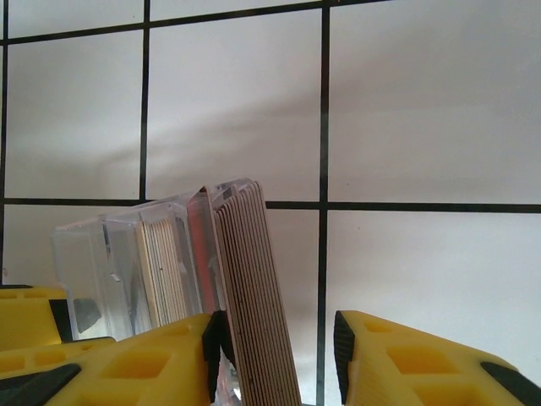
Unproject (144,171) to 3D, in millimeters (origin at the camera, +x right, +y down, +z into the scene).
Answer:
(-70, -20, 185)

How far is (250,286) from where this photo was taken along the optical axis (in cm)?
9.5

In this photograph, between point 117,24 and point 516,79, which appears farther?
point 117,24

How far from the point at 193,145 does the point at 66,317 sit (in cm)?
11.6

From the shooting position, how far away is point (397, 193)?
0.512 feet

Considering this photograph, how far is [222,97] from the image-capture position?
0.176m

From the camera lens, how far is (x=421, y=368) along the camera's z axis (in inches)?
2.76

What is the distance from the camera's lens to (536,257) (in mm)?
143

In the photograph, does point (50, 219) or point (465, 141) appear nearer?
point (465, 141)

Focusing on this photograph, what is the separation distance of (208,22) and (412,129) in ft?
0.394

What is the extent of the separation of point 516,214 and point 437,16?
0.097 meters

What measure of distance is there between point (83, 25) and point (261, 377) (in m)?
0.215

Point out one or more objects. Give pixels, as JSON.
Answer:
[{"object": "clear box", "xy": [119, 261]}]

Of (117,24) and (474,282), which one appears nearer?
(474,282)

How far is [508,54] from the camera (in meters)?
0.146

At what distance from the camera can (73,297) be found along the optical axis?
18.4cm

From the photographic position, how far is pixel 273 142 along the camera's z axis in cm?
16.9

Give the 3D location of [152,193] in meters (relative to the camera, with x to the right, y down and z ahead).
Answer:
(-0.065, -0.007, 0.184)
